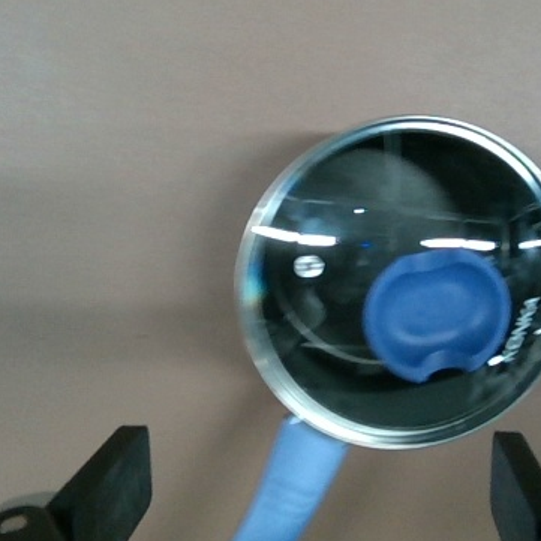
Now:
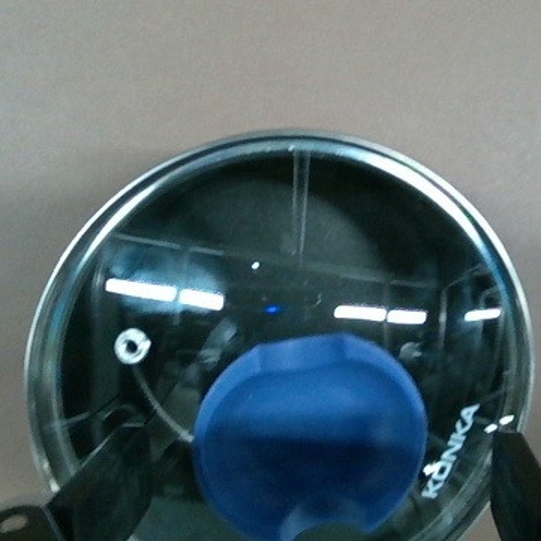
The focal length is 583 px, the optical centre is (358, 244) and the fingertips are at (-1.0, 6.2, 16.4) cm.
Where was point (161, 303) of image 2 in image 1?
[318, 240]
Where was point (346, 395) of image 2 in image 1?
[458, 285]
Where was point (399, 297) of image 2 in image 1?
[471, 231]
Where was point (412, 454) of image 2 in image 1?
[502, 319]
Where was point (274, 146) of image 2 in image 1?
[384, 128]
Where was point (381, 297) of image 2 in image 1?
[457, 231]
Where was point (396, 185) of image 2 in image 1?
[471, 148]
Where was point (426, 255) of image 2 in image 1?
[490, 198]
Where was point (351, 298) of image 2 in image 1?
[434, 233]
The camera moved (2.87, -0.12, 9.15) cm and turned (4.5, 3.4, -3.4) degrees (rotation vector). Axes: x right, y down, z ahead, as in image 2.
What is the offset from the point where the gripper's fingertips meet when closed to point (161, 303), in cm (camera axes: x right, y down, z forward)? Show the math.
Same point in image 1: (318, 240)
Lens distortion: small
Without the rotation = (318, 240) rotated by (-4.5, -3.4, 3.4) degrees = (282, 283)
Shift in x = 282 − 161 = 121 px
Pixels from centre = 282 − 358 = -76 px
Depth = (focal length × move right − pixels from centre × move ahead) / shift = (583 × 2.87 − (-76) × 9.15) / 121 = (1673.21 − (-695.4)) / 121 = 2368.61 / 121 = 19.6 cm
Right of the camera = (x − centre x) × depth / focal length = (161 − 358) × 19.6 / 583 = -6.6 cm
Down from the camera = (y − centre y) × depth / focal length = (303 − 244) × 19.6 / 583 = 2.0 cm
Offset = (right, down, depth) − fingertips = (-6.6, 2.0, 19.6) − (-1.0, 6.2, 16.4) = (-5.6, -4.2, 3.2) cm
Would closing now pinch that exact spot? no
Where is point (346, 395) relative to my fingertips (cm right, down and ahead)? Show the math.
Same point in image 1: (458, 285)
Lens distortion: small
Without the rotation = (458, 285) rotated by (-4.5, -3.4, 3.4) degrees = (419, 336)
Shift in x = 419 − 346 = 73 px
Pixels from centre = 419 − 358 = 61 px
Depth = (focal length × move right − pixels from centre × move ahead) / shift = (583 × 2.87 − 61 × 9.15) / 73 = (1673.21 − 558.15) / 73 = 1115.06 / 73 = 15.3 cm
Right of the camera = (x − centre x) × depth / focal length = (346 − 358) × 15.3 / 583 = -0.3 cm
Down from the camera = (y − centre y) × depth / focal length = (395 − 244) × 15.3 / 583 = 4.0 cm
Offset = (right, down, depth) − fingertips = (-0.3, 4.0, 15.3) − (-1.0, 6.2, 16.4) = (0.7, -2.2, -1.1) cm
Would closing now pinch that exact spot? no
